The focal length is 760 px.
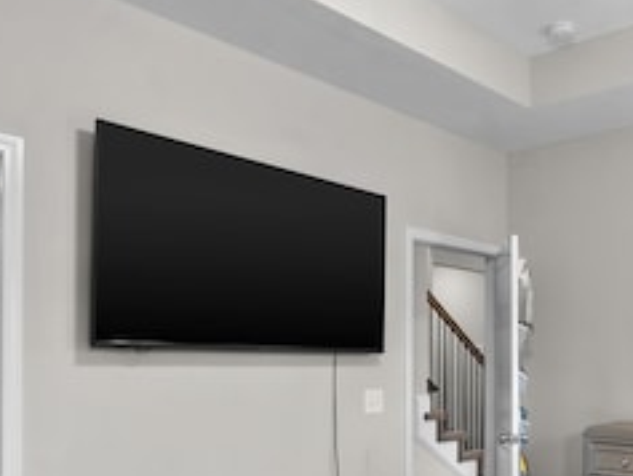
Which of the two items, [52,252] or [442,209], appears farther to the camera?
[442,209]

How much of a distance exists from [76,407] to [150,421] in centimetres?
27

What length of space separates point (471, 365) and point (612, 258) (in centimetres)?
276

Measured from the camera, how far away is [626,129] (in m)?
3.99

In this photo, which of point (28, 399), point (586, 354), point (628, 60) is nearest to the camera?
point (28, 399)

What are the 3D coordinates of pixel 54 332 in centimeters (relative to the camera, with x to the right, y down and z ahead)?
(-85, 34, 289)

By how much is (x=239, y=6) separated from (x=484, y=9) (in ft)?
3.44

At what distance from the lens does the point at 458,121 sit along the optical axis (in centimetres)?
411

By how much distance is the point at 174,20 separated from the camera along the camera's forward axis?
329 centimetres

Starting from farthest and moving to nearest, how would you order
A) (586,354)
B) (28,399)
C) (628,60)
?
(586,354)
(628,60)
(28,399)

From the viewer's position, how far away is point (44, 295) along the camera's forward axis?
114 inches

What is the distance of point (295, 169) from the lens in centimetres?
360

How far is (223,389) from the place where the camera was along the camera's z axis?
10.6 feet

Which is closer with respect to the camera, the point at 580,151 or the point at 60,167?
the point at 60,167

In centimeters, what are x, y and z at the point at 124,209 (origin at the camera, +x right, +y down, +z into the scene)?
(-64, -8, 298)

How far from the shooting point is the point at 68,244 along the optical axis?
9.74 ft

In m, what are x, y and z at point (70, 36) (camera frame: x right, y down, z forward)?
(-0.79, -0.67, 3.06)

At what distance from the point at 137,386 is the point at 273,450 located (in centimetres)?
67

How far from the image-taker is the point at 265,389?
337 centimetres

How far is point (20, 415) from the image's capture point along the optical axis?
9.06 feet

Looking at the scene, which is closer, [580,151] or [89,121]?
[89,121]

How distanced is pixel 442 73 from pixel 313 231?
907mm

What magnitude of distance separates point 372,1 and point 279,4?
0.38 metres
